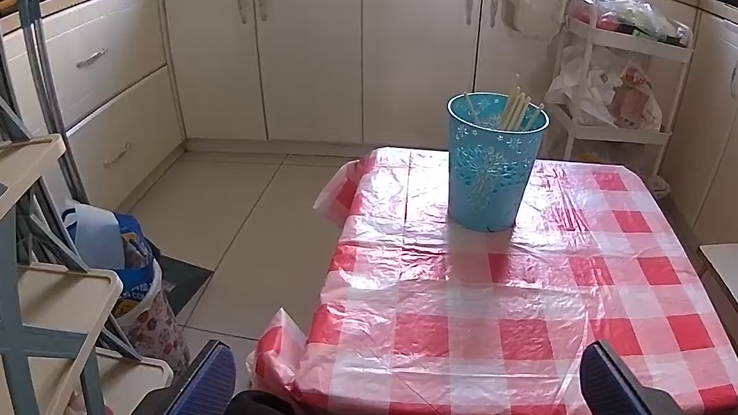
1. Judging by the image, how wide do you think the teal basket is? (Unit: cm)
Roughly 10.9 cm.
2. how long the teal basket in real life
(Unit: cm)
It's 19.7 cm long.
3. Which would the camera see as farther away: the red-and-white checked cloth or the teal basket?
The teal basket, it's more distant.
